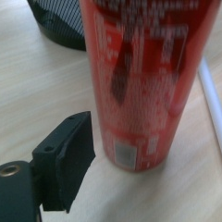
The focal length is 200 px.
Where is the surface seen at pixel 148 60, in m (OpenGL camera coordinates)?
(0.016, 0.021, -0.082)

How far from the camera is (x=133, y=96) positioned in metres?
0.098

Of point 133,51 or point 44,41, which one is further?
point 44,41

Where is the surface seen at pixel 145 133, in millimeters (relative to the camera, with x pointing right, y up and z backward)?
(21, -14, -118)

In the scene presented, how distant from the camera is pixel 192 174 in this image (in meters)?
0.152

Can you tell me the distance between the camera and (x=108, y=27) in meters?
0.078

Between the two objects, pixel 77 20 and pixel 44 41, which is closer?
pixel 77 20

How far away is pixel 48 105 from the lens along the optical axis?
0.675ft

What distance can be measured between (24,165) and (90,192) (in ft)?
0.304

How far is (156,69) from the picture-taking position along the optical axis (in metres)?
0.085

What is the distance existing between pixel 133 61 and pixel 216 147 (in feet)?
0.420

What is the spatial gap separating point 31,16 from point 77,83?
170 millimetres

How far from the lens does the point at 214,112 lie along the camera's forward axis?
188 mm

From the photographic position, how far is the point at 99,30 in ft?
0.271

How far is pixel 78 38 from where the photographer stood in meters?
0.252

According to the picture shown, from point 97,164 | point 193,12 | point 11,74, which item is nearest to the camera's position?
point 193,12

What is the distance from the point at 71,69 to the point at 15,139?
0.097 meters
